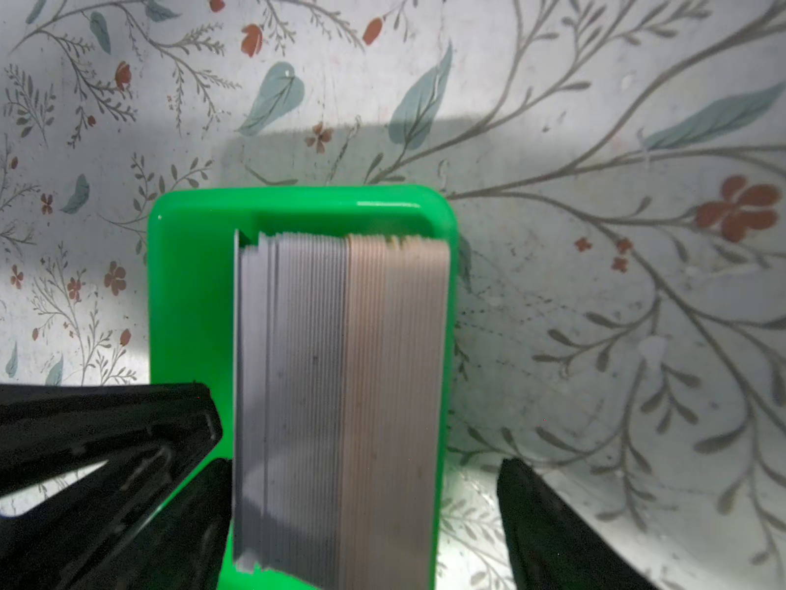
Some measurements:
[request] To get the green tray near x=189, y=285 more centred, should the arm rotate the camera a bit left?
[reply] yes
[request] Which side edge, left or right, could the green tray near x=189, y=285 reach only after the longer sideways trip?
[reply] right
